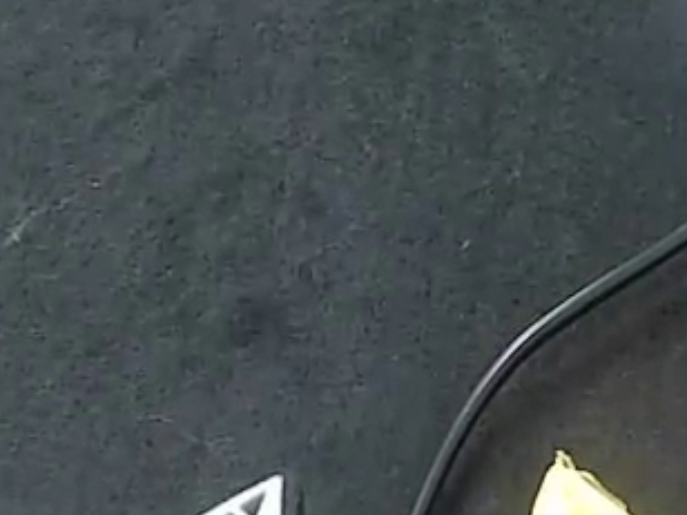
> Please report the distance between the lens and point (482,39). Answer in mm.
213 mm.
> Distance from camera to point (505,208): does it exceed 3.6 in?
Yes.
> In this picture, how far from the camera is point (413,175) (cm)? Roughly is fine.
20 cm.
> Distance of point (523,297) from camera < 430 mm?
Yes.
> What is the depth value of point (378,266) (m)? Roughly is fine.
0.19 m.
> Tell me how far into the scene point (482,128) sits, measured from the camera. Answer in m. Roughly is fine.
0.20 m.
